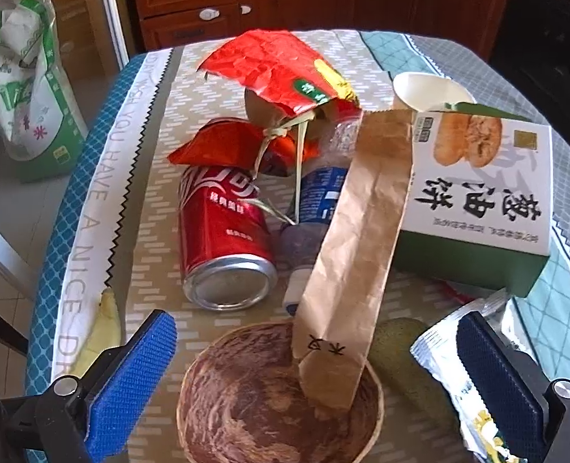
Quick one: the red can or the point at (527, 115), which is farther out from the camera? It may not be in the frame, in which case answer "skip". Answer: The point at (527, 115)
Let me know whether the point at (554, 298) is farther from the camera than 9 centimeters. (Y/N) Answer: Y
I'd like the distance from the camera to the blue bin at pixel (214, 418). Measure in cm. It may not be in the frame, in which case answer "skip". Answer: skip
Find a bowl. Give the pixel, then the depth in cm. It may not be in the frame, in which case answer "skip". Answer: (279, 418), 17.4 centimeters
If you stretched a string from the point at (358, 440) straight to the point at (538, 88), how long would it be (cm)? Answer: 104.1 centimeters
